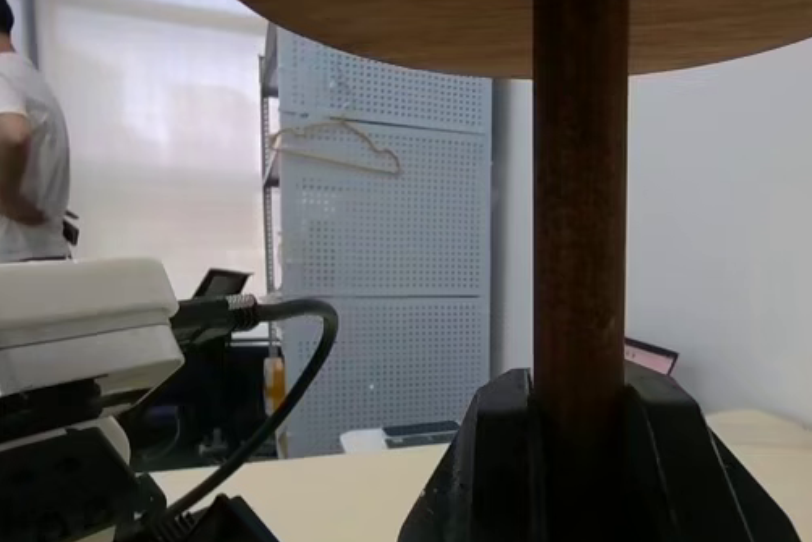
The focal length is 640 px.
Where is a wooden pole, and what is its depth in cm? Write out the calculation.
Position in the image: (581, 0)
Opposite edges: (534, 339), (623, 339)
Size in pixels = 623 − 534 = 89 px
Real size ≈ 1.2 cm
Depth = focal length × real size / size in pixels = 640 × 1.2 / 89 = 8.6 cm
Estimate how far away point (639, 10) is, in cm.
9.6
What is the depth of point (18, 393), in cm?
13.7
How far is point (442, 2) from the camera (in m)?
0.093
